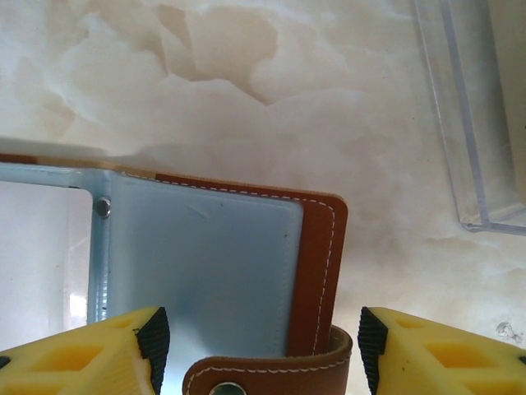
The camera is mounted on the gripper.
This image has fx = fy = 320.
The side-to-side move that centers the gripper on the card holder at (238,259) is 0.7cm left.
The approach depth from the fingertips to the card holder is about 0.6cm.
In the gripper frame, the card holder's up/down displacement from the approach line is 1.8cm up.
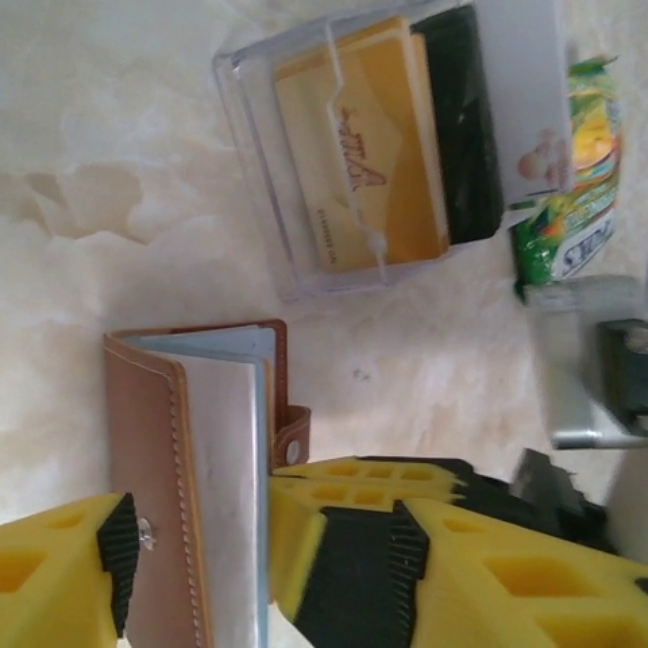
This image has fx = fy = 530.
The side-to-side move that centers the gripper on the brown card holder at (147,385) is 3.5cm left.
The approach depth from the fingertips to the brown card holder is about 6.7cm.
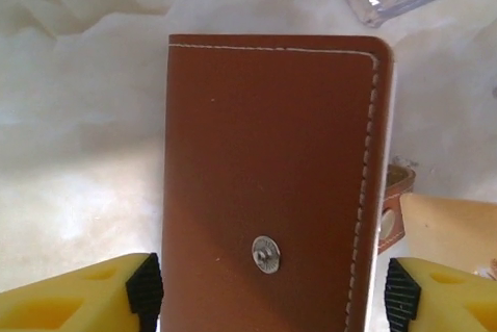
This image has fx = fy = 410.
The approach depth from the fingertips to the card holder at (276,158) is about 1.1cm.
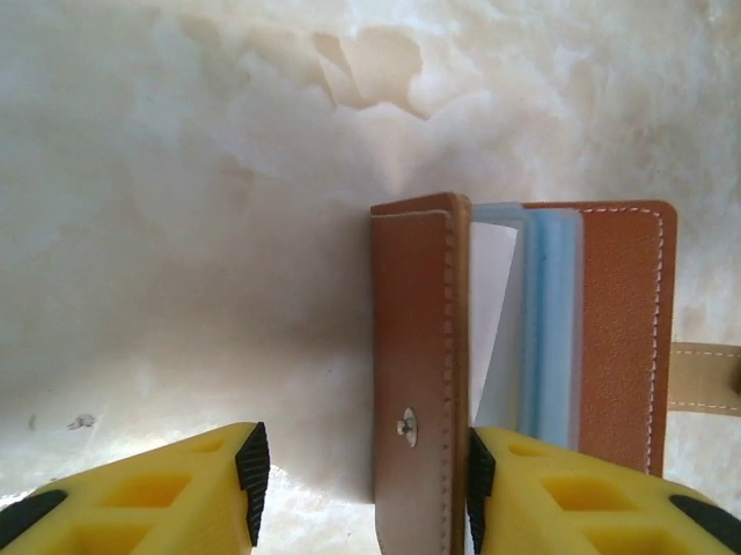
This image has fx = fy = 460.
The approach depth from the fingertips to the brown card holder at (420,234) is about 2.7cm.
